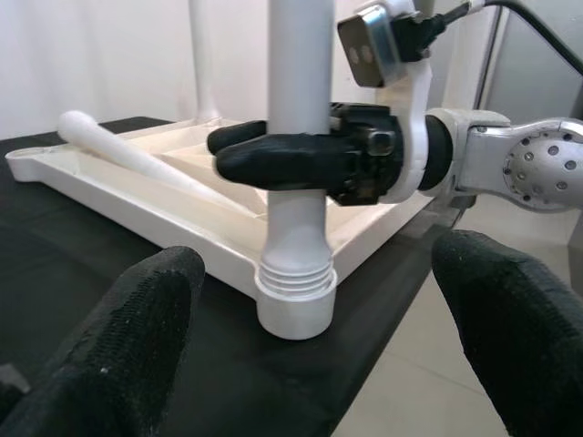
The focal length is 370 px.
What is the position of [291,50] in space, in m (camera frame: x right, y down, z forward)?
(-0.001, -0.080, 0.177)

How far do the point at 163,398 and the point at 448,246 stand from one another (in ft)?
0.242

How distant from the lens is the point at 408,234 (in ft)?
1.298

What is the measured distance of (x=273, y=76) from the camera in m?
0.186

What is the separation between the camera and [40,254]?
1.108 feet

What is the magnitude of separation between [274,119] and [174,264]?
12.6cm

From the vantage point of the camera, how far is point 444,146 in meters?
0.231

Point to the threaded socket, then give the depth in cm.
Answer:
(293, 306), 23.5 cm

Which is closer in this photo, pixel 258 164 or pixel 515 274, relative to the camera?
pixel 515 274

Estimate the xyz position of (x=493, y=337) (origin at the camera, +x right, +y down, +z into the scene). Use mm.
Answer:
(40, 24, 74)

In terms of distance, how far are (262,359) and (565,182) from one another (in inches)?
8.30

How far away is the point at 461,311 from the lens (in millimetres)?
85

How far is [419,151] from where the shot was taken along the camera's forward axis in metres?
0.203

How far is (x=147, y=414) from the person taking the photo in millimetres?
64

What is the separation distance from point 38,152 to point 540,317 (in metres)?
0.571

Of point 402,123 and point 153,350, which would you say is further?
point 402,123

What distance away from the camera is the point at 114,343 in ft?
0.197

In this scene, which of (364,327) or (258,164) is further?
(364,327)
